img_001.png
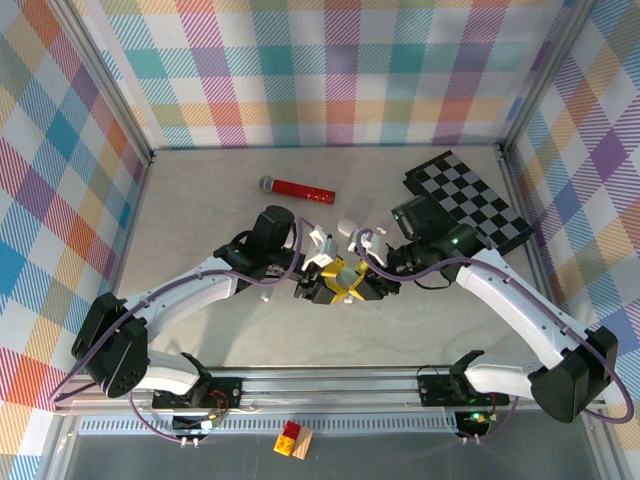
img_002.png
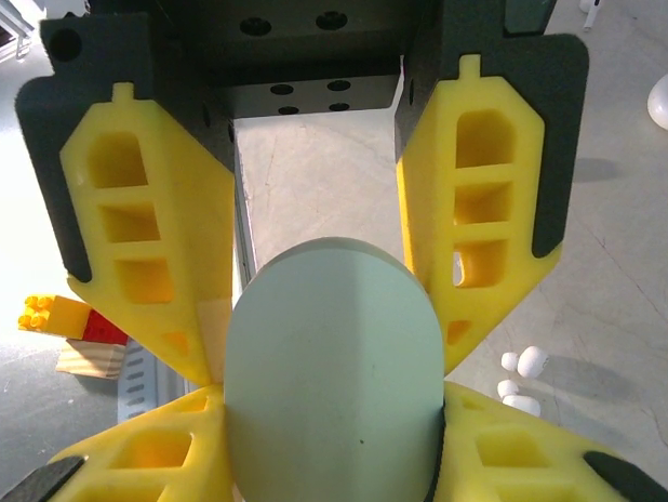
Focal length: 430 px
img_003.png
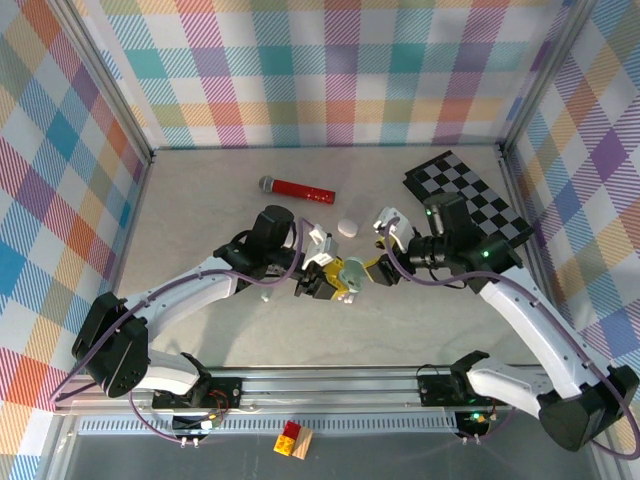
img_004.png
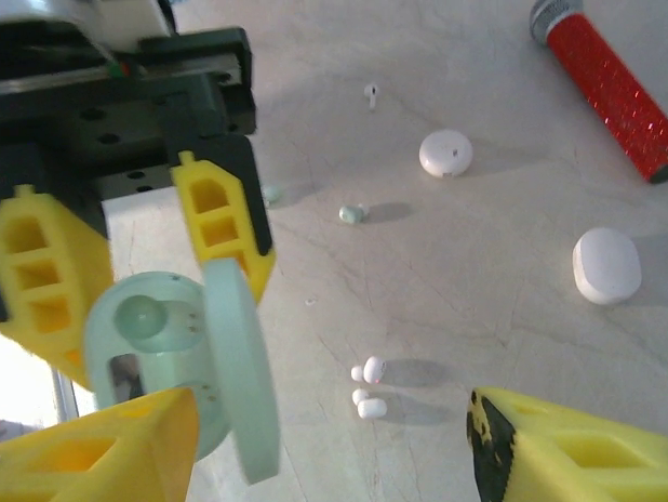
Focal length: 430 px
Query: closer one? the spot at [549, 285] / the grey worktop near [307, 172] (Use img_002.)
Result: The spot at [549, 285].
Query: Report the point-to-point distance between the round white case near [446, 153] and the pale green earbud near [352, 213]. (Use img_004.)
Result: 10.4 cm.
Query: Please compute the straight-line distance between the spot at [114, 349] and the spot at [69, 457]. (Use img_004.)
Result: 5.4 cm.
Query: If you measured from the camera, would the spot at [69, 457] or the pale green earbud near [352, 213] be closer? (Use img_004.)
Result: The spot at [69, 457].
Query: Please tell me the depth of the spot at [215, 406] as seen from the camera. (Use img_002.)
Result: 7.9 cm.
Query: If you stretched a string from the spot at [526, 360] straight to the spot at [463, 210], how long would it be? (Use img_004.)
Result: 14.0 cm.
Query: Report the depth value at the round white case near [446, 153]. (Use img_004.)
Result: 39.6 cm.
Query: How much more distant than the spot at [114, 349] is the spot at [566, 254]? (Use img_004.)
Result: 23.7 cm.
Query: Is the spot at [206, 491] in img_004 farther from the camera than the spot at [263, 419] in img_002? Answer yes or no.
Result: Yes.
